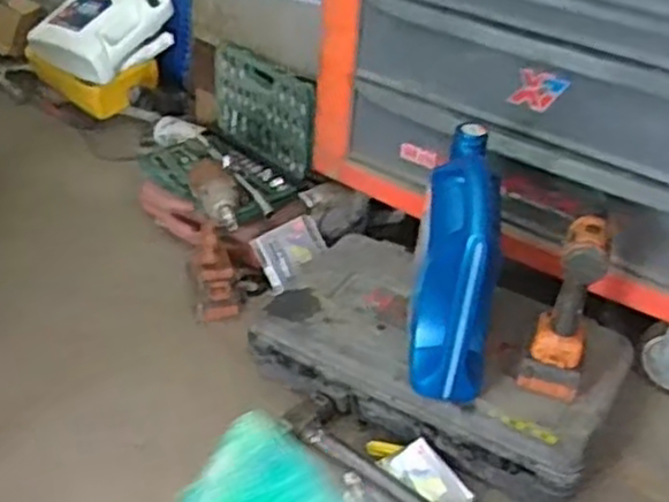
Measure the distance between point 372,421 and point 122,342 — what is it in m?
0.405

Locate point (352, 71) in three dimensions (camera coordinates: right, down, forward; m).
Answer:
(0.029, -0.281, 1.316)

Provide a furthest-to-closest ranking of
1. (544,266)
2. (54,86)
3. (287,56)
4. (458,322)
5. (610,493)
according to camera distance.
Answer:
1. (54,86)
2. (287,56)
3. (544,266)
4. (610,493)
5. (458,322)

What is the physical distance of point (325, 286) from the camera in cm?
129.1

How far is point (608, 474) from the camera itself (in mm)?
1153

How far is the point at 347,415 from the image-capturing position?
1.198 m

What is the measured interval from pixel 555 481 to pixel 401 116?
59.6 centimetres

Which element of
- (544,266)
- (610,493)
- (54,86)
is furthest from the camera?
(54,86)

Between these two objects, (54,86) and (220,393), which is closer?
(220,393)

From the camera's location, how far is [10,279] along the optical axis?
132.4cm

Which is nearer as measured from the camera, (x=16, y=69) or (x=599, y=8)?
(x=599, y=8)

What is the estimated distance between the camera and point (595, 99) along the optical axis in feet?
4.129

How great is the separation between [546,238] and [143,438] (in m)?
0.656

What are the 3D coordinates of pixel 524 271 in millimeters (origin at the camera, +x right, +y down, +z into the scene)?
(299, 32, 1336)

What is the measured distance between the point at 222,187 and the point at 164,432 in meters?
0.360

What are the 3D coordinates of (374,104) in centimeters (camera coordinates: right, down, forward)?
(6.4, -23.4, 134.2)

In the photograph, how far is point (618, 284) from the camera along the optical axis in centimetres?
126.1

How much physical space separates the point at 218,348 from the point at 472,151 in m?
0.510

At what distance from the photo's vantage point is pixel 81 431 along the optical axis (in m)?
1.134

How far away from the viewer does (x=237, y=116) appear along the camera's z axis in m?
1.606

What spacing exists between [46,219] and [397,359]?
0.670 m

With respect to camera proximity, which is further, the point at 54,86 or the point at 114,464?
the point at 54,86

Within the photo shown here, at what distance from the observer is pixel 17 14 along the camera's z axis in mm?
1884
